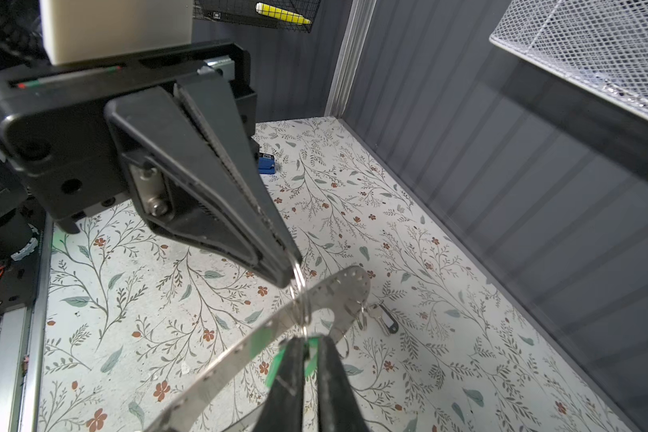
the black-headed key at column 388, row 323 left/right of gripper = right
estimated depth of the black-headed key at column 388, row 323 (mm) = 442
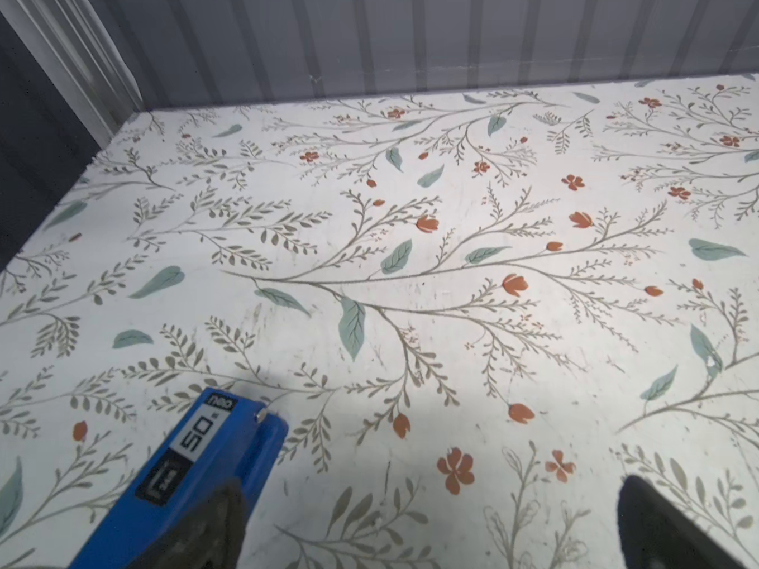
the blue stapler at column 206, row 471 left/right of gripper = left
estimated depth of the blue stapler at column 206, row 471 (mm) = 137
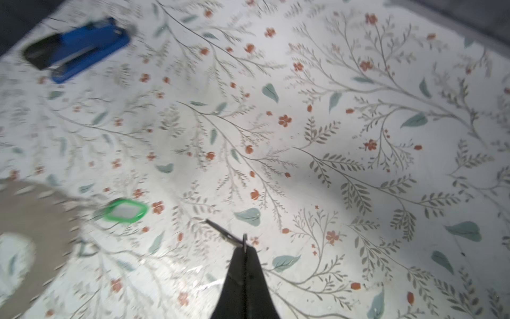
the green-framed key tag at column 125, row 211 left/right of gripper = left
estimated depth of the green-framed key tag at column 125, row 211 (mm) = 241
